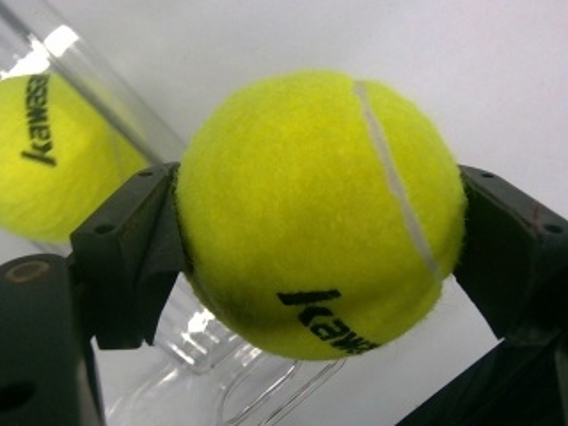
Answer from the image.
What's the distance from my viewpoint to the surface at (474,109)?
A: 2.0 inches
B: 4.0 inches
C: 8.2 inches
C

Depth estimate for the surface at (114,144), please.
A: 5.6 inches
B: 21.0 inches
C: 40.5 inches
D: 10.9 inches
A

Which lies at a shorter distance from the camera: the surface at (16,137) or the surface at (565,153)?
A: the surface at (16,137)
B: the surface at (565,153)
A

